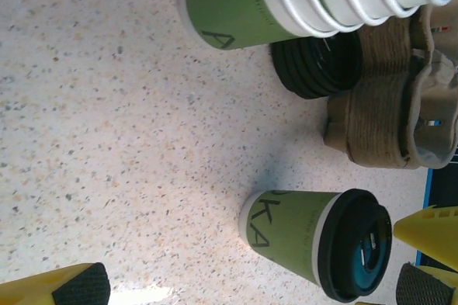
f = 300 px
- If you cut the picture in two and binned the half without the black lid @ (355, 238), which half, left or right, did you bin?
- left
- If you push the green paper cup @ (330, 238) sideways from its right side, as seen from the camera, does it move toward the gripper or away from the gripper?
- toward the gripper
